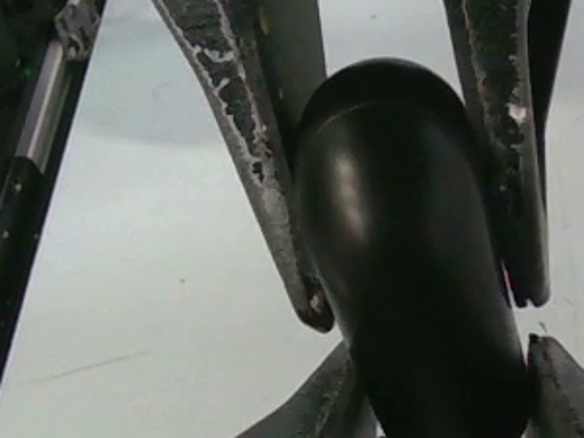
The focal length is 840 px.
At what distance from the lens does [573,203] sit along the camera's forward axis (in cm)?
49.4

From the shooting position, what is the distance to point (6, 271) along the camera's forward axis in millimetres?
509

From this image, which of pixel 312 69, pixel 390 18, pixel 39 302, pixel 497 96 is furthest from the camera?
pixel 390 18

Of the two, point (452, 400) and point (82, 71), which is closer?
point (452, 400)

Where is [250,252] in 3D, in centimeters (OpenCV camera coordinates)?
(-2.2, 2.0, 49.9)

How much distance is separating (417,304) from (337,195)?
0.017 metres

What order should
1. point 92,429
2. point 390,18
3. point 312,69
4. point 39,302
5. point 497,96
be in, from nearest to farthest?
point 497,96 → point 312,69 → point 92,429 → point 39,302 → point 390,18

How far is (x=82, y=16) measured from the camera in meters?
0.582

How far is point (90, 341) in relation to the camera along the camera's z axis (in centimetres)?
48.3

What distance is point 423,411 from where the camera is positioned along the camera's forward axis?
114 mm

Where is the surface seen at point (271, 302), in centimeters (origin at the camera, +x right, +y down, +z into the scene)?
(-1.0, 4.8, 48.3)

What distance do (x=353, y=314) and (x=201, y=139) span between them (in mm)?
435

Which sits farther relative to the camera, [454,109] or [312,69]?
[312,69]

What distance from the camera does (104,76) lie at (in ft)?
1.856

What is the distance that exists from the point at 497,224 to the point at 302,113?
0.098 feet

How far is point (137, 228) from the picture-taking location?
0.513 m

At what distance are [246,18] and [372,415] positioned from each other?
0.192 ft

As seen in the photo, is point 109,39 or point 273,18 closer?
point 273,18

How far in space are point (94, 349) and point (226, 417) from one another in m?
0.083

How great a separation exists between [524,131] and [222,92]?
0.039 meters

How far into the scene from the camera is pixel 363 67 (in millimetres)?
110

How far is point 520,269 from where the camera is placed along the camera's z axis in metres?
0.114

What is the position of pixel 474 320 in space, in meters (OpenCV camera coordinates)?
(0.024, 0.013, 0.108)
